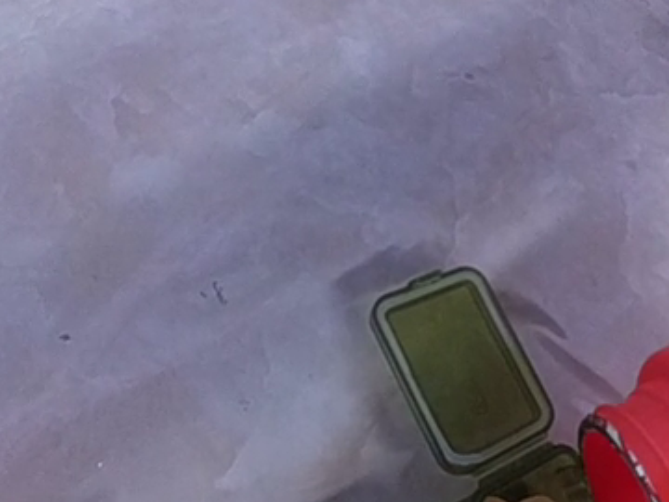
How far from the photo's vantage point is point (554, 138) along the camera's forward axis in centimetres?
19.9

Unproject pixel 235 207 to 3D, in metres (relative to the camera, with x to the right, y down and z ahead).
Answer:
(-0.025, -0.011, 0.163)

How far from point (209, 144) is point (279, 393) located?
0.07 meters

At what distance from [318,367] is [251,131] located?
0.07 meters

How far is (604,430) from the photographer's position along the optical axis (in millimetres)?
98

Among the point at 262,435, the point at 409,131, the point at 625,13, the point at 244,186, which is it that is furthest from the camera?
the point at 625,13

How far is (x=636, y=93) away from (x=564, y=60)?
0.103 feet

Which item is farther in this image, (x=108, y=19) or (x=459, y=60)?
(x=459, y=60)

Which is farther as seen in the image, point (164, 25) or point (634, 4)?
point (634, 4)

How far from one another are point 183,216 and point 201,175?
13mm

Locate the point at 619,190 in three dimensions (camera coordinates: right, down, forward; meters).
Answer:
(0.090, -0.020, 0.195)

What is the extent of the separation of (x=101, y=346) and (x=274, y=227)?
0.05 m

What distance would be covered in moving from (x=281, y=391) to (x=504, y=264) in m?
0.07

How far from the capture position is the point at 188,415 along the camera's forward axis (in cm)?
13.6

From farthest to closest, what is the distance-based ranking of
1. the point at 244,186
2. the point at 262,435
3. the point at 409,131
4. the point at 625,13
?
the point at 625,13, the point at 409,131, the point at 244,186, the point at 262,435

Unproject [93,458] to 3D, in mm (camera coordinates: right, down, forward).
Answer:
(-52, 42, 128)

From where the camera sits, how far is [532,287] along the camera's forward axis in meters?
0.17

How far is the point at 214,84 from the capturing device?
0.590 ft

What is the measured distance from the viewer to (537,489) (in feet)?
0.40

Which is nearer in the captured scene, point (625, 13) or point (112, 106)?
point (112, 106)

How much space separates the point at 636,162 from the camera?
20.3 cm

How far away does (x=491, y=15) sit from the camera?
8.75 inches

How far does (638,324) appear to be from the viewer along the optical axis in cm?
17.2
